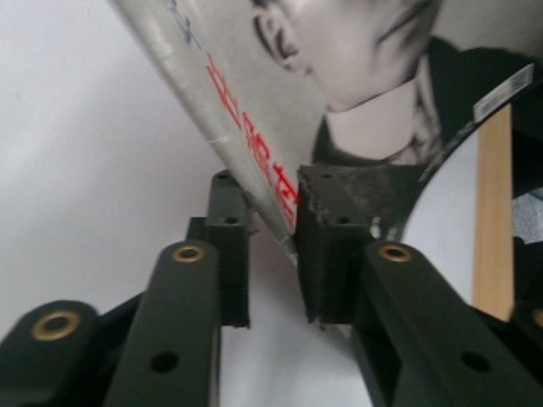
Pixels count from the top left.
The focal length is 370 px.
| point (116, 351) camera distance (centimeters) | 6.3 |
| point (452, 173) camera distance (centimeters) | 24.8 |
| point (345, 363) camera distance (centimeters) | 17.0 |
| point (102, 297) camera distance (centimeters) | 14.8 |
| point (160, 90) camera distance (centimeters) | 20.1 |
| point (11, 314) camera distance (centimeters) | 13.4 |
